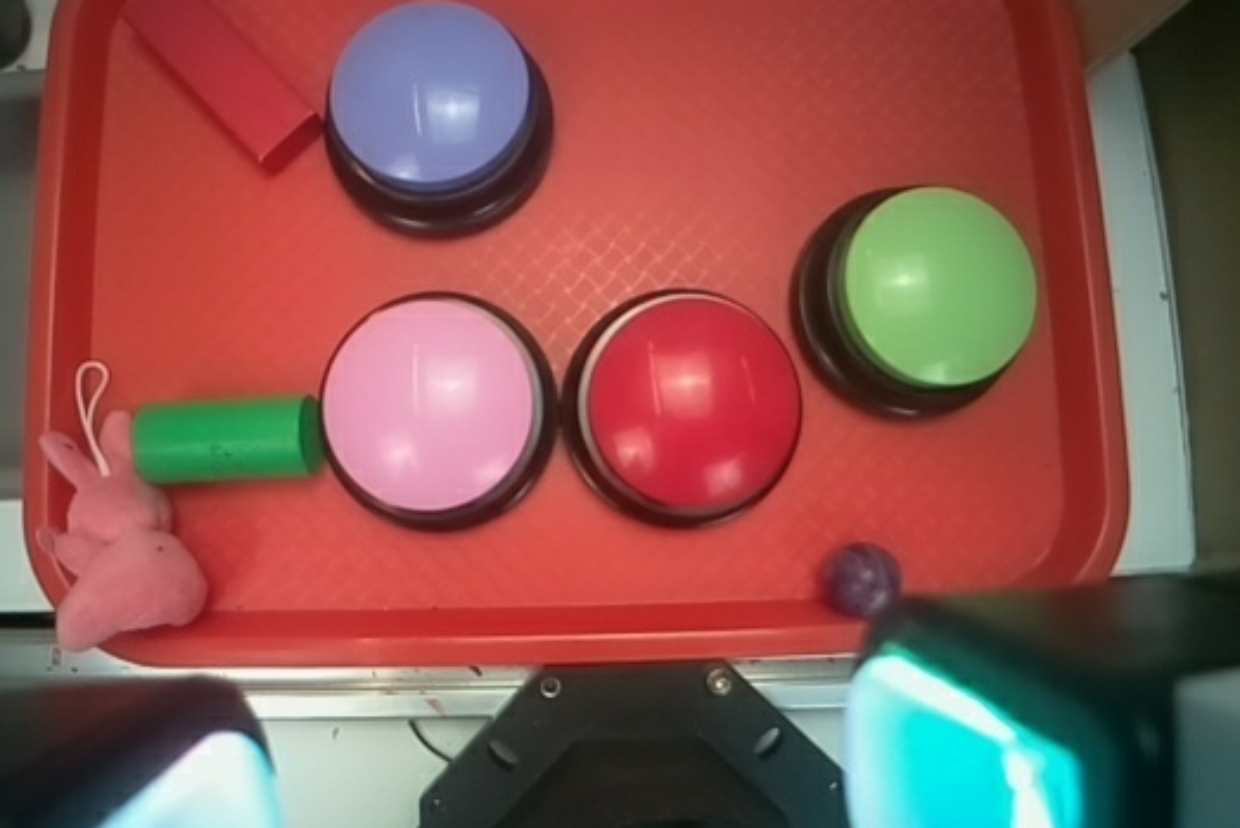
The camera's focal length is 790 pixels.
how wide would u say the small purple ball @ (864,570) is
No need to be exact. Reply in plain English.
I'd say 29 mm.
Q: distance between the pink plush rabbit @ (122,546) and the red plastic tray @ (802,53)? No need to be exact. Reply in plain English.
They're about 313 mm apart.
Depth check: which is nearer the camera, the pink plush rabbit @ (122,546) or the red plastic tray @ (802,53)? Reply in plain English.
Looks like the pink plush rabbit.
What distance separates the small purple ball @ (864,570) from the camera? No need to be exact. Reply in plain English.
Its depth is about 281 mm.
